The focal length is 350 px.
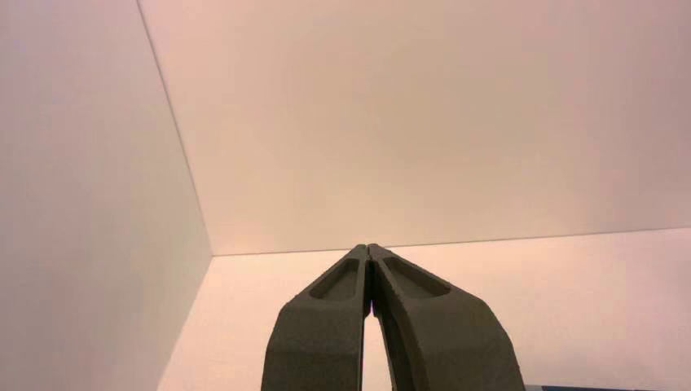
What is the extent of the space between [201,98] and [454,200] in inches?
19.28

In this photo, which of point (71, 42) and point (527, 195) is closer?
point (71, 42)

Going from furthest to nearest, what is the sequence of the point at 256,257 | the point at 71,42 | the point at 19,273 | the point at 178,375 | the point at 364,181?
the point at 256,257 > the point at 364,181 > the point at 178,375 > the point at 71,42 > the point at 19,273

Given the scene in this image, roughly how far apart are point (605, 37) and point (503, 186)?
28.3 centimetres

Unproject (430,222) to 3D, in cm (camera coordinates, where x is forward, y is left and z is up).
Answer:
(70.8, -17.2, -4.9)

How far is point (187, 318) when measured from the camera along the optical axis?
0.606 meters

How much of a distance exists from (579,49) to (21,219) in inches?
29.62

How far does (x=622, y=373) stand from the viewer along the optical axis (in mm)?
489

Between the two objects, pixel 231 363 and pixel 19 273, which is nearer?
pixel 19 273

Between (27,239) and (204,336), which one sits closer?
(27,239)

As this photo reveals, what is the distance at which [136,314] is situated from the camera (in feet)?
1.562

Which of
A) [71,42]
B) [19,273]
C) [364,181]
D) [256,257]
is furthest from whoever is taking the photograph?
[256,257]

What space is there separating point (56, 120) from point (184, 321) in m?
0.374

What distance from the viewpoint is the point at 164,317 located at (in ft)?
1.778

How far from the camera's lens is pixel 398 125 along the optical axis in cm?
60.7

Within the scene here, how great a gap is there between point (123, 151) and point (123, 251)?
132mm

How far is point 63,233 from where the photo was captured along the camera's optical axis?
0.368 meters

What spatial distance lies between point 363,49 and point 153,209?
40.4cm

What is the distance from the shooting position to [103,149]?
43.3 centimetres

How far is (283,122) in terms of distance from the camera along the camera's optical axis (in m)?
0.602

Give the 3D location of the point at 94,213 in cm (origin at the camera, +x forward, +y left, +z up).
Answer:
(41.2, 29.4, -1.8)

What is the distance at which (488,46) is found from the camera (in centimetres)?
54.8

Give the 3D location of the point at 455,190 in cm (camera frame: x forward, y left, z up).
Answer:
(67.2, -21.2, 1.6)
